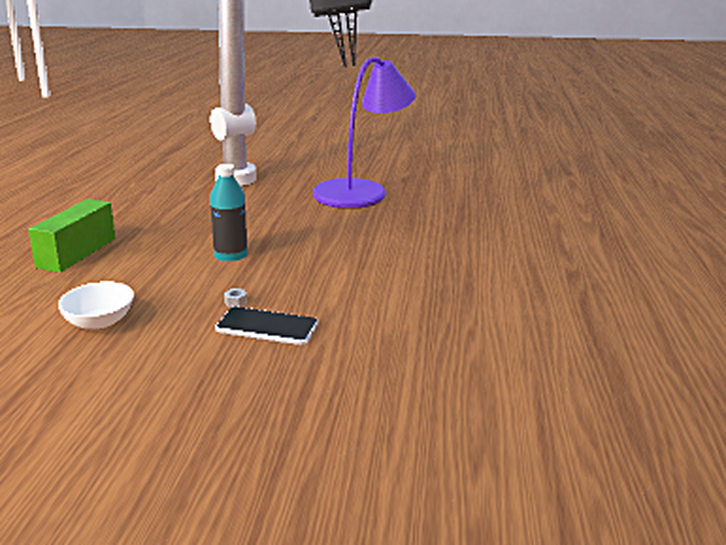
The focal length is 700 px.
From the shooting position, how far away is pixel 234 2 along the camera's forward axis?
145.2 centimetres

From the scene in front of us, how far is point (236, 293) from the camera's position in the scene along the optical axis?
1.143 m

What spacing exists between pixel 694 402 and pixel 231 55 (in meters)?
1.120

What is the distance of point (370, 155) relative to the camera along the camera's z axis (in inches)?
73.81

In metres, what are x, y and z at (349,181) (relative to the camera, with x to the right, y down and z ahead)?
(-0.031, -0.205, 1.570)

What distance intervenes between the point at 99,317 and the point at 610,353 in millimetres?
739

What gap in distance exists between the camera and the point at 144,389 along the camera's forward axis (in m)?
0.928

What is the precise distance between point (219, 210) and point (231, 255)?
89 mm

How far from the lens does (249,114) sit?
62.89 inches

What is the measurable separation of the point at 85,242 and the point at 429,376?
70.0cm

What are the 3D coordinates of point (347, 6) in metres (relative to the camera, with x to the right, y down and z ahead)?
(-0.026, -0.455, 1.168)

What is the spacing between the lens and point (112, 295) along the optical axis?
1.111 m

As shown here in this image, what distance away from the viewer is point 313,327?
106.3 centimetres

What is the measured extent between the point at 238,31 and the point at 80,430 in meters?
0.960

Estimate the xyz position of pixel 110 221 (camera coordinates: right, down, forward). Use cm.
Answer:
(-48.9, -9.8, 133.1)

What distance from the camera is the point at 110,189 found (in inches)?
63.42

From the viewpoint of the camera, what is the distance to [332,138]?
202.2 centimetres
